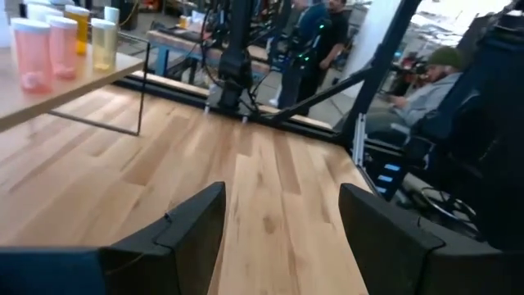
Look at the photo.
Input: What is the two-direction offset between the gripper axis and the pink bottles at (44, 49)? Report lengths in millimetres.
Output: Left 213 millimetres, up 60 millimetres.
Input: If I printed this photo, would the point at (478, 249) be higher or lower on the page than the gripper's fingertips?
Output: Lower.
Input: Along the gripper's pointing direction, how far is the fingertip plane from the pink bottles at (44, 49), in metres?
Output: 0.162 metres.
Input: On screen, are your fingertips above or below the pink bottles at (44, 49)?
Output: Below.
